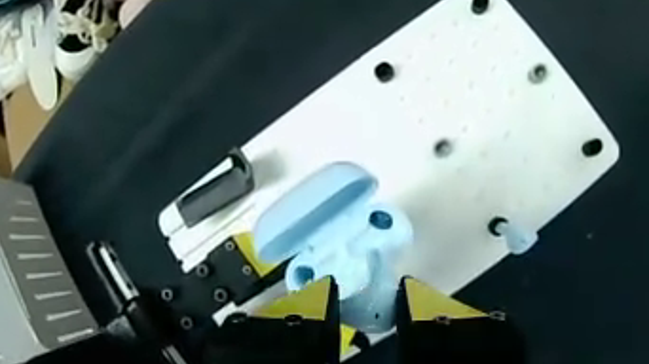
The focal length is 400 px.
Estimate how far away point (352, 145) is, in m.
0.256
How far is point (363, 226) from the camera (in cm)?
13.4
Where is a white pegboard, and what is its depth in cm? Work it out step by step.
Pixel: (481, 88)
Endpoints: (315, 91), (464, 285)
Size in pixels = √((464 − 315)² + (285 − 91)²) = 245 px
Physical size ≈ 15.9 cm
Distance = focal length × physical size ÷ size in pixels = 400 × 15.9 ÷ 245 = 26.0 cm
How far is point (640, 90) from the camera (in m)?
0.241
